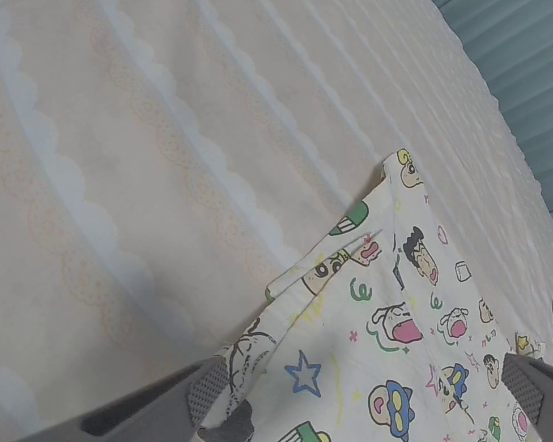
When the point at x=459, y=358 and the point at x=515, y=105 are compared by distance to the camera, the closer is the point at x=459, y=358.
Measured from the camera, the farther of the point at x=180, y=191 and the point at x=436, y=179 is the point at x=436, y=179.
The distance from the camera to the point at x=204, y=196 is 6.9 inches.
